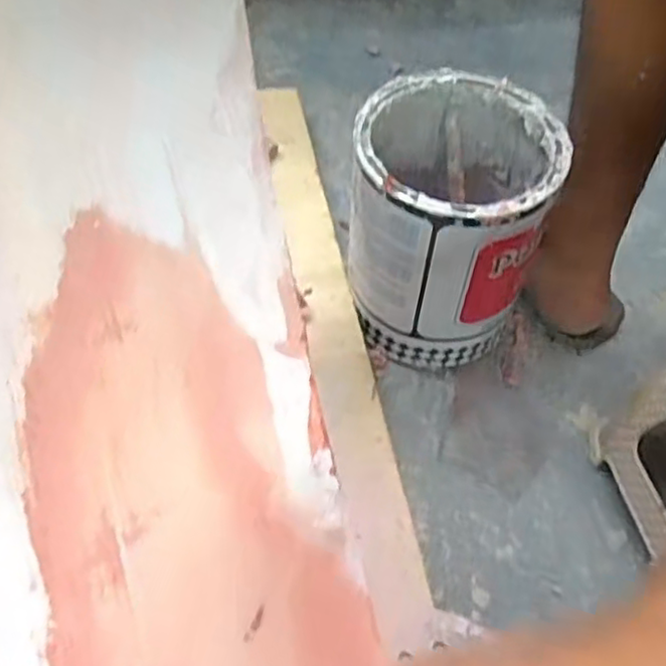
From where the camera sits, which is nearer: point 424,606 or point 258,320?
point 258,320

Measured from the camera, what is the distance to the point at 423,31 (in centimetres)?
98.0

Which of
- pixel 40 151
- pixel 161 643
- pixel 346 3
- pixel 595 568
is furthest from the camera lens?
pixel 346 3

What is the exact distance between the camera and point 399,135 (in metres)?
0.631

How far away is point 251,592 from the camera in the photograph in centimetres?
25.5

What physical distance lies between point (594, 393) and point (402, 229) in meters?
0.275

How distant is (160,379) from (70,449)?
3.9 cm

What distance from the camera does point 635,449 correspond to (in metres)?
0.544

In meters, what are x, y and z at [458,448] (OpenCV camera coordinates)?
(0.110, 0.101, 0.606)

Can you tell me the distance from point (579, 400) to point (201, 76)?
1.706 ft

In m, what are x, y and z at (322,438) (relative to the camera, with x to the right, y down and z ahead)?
(-0.004, 0.040, 0.266)

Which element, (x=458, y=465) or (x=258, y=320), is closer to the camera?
(x=258, y=320)

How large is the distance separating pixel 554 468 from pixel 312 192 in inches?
14.47

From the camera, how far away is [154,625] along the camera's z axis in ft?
0.807

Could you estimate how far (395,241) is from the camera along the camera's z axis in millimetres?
525

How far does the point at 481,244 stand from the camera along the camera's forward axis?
50.4 centimetres

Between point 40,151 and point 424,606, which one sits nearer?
point 40,151

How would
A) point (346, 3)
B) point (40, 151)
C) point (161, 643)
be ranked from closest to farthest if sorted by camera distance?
1. point (40, 151)
2. point (161, 643)
3. point (346, 3)

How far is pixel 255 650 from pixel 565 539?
393mm

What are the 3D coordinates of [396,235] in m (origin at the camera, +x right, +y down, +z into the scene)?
(0.048, -0.073, 0.520)

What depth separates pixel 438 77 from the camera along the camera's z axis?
570 mm

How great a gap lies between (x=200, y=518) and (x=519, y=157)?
1.520 feet

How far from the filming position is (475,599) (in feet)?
1.756
